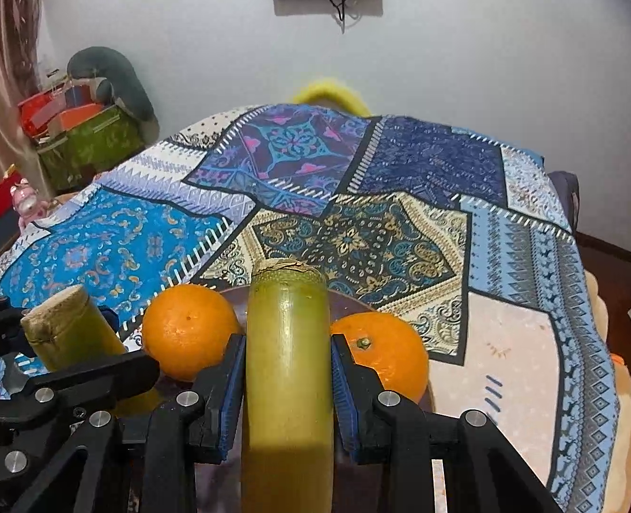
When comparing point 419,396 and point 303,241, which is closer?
point 419,396

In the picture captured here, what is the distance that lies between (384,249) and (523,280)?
15.2 centimetres

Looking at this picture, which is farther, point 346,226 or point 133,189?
point 133,189

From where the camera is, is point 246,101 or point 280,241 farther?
point 246,101

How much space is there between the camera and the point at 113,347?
8.9cm

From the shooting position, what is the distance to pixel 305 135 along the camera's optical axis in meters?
0.421

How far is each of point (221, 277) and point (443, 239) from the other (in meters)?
0.211

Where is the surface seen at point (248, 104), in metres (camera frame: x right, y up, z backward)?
(-0.278, 0.676, -1.150)

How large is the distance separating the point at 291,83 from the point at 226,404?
1.241 metres

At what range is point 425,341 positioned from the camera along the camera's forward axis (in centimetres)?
20.0

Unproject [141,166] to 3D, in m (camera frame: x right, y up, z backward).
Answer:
(-0.258, 0.141, -0.372)

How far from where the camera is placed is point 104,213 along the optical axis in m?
0.298

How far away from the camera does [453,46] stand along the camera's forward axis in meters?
0.798

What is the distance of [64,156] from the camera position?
927mm

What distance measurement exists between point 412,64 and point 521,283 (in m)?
1.018

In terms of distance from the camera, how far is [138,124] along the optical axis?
1234 millimetres

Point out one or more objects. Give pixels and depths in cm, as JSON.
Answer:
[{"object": "grey cushion", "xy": [113, 76], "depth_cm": 94.8}]

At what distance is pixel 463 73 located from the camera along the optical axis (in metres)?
0.861
